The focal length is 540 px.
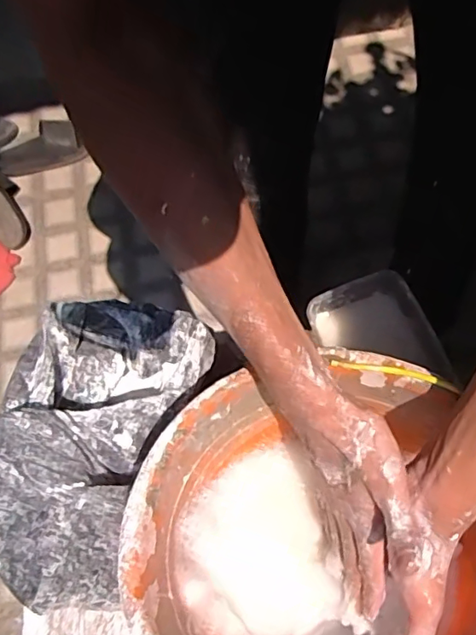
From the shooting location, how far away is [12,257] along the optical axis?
4.234 ft

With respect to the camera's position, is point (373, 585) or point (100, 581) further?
point (100, 581)

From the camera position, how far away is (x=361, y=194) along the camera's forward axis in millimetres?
1243

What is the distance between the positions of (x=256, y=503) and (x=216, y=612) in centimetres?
9.2

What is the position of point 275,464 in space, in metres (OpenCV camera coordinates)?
(0.034, 0.132, 0.465)

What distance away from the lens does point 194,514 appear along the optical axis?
1.378 feet

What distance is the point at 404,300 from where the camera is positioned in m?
0.577

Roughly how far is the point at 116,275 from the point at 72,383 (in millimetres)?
713

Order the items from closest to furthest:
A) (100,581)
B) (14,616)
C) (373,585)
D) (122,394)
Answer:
(373,585), (100,581), (122,394), (14,616)

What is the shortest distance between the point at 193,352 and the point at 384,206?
868 millimetres

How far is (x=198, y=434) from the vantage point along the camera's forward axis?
0.405 meters

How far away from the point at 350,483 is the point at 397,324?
0.983 ft

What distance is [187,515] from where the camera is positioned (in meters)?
0.416

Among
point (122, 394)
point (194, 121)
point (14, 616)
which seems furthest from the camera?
point (14, 616)

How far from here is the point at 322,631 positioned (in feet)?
1.327

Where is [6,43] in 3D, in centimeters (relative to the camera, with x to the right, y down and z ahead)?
(-59.7, -70.6, 157.2)

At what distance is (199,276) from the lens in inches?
13.07

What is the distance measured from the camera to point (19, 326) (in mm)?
1206

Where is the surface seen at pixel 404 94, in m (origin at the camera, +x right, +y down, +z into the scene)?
(0.421, -0.549, 1.376)

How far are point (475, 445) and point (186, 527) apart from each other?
0.229m

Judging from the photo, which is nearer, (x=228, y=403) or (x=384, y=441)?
(x=384, y=441)

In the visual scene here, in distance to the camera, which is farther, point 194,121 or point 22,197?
point 22,197

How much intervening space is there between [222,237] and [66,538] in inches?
10.56
